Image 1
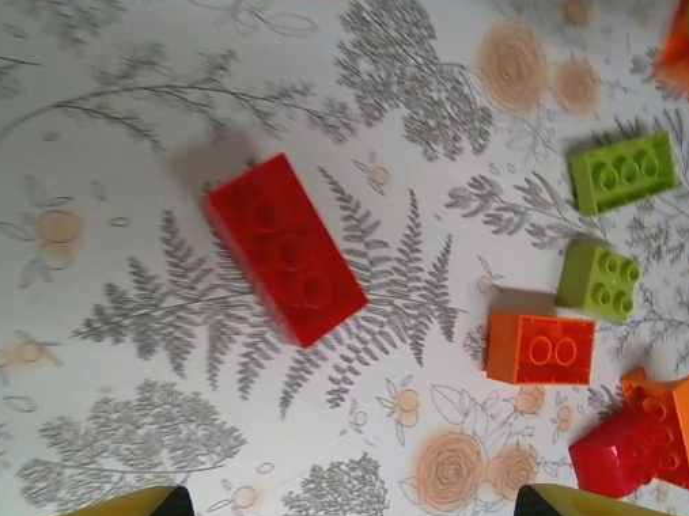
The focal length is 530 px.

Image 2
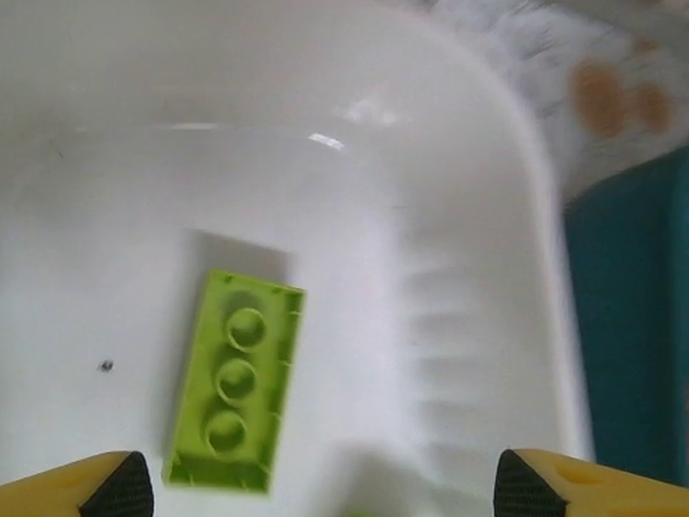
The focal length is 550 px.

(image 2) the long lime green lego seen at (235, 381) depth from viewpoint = 0.17 m.
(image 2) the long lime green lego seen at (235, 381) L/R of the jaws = Left.
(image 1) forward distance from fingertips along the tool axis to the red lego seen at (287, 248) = 0.11 m.
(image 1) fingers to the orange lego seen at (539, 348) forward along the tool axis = 0.14 m.
